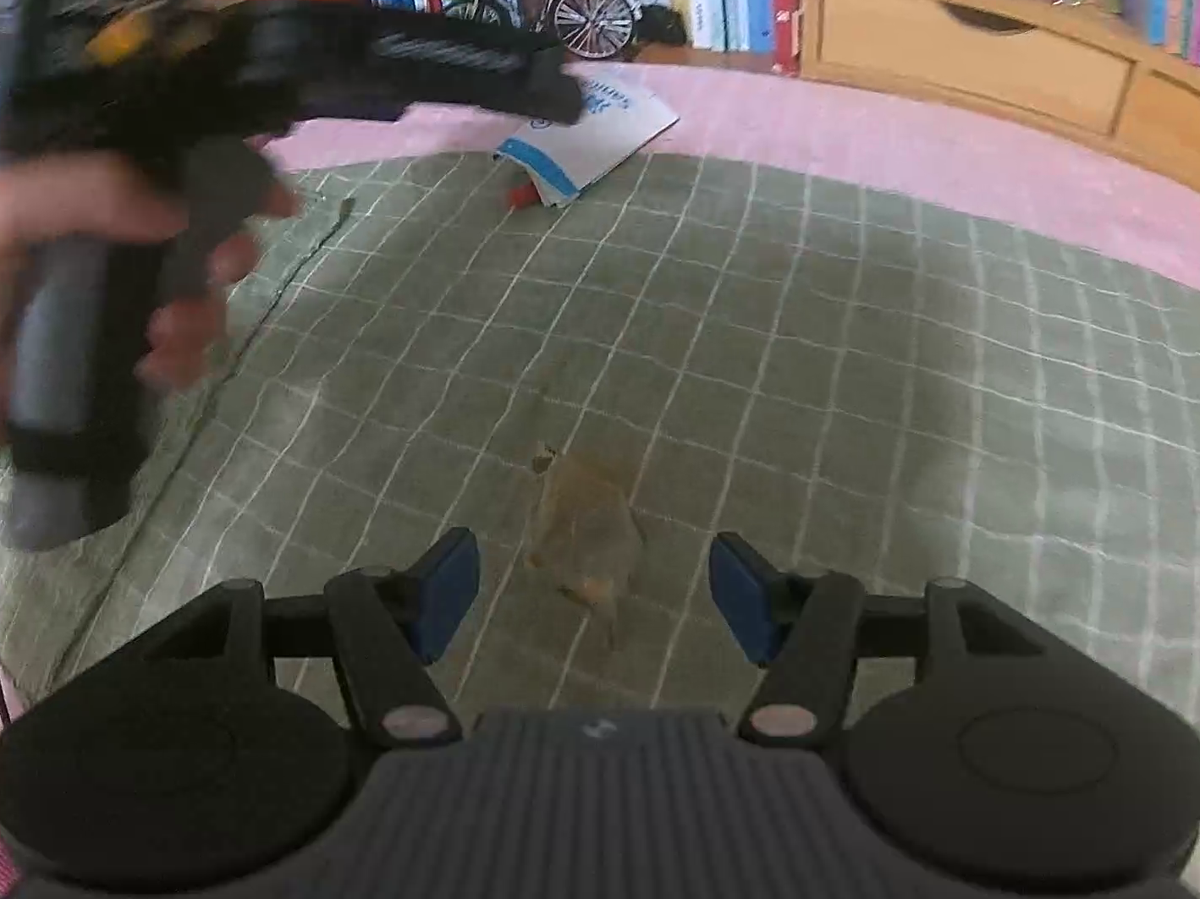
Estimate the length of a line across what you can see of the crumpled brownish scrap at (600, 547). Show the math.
Actual size ~ 3.8 cm
Edges: (529, 542), (641, 551)
Size in pixels = sqrt((641 - 529)**2 + (551 - 542)**2) = 112 px
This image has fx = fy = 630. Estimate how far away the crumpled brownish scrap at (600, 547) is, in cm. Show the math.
Depth = focal length * actual size / size in pixels = 630 * 3.8 / 112 = 21.4 cm
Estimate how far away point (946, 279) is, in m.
0.25
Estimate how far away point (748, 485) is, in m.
0.21
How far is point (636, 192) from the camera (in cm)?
31.6
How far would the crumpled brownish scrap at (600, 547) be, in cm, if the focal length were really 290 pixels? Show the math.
Depth = focal length * actual size / size in pixels = 290 * 3.8 / 112 = 9.8 cm
